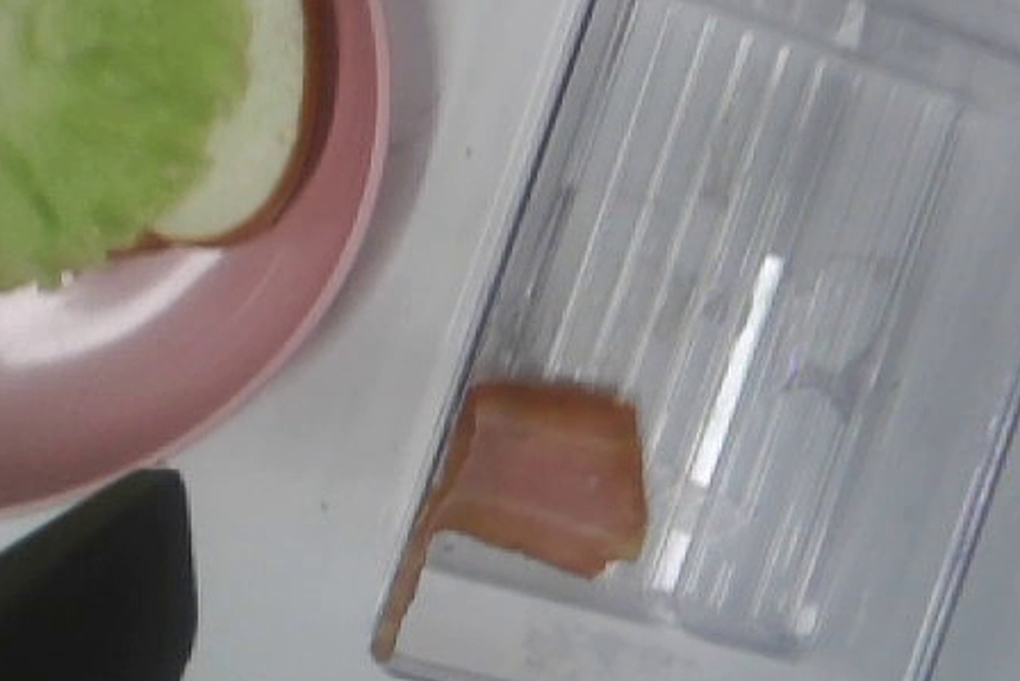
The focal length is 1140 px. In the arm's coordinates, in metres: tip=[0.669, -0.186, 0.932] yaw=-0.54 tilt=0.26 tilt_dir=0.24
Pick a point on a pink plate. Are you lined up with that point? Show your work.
Pink plate: at (35, 395)
Spot straight below the gripper: (484, 253)
Gap right in the image: about -0.108 m
Gap up in the image: about -0.031 m
Image right, in the arm's axes = (cos(yaw), sin(yaw)) = (cos(-0.54), sin(-0.54)) = (0.858, -0.514)
Image up, in the arm's axes = (-sin(yaw), cos(yaw)) = (0.514, 0.858)
Move = gap right * image right + gap up * image up = -0.108 * (0.858, -0.514) + (-0.031) * (0.514, 0.858) = (-0.109, 0.029) m
Goal = tip + move = (0.669, -0.186) + (-0.109, 0.029) = (0.560, -0.157) m
Length of the move = sqrt((-0.109)^2 + 0.029^2) = 0.113 m
Lined up (within 0.02 m)? 0.113 >= 0.02, so no
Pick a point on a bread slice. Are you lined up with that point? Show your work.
Bread slice: at (258, 140)
Spot straight below the gripper: (484, 253)
Gap right in the image: about -0.053 m
Gap up in the image: about 0.031 m
Image right, in the arm's axes = (cos(yaw), sin(yaw)) = (cos(-0.54), sin(-0.54)) = (0.858, -0.514)
Image up, in the arm's axes = (-sin(yaw), cos(yaw)) = (0.514, 0.858)
Move = gap right * image right + gap up * image up = -0.053 * (0.858, -0.514) + 0.031 * (0.514, 0.858) = (-0.030, 0.054) m
Goal = tip + move = (0.669, -0.186) + (-0.030, 0.054) = (0.639, -0.132) m
Length of the move = sqrt((-0.030)^2 + 0.054^2) = 0.062 m
Lined up (within 0.02 m)? 0.062 >= 0.02, so no
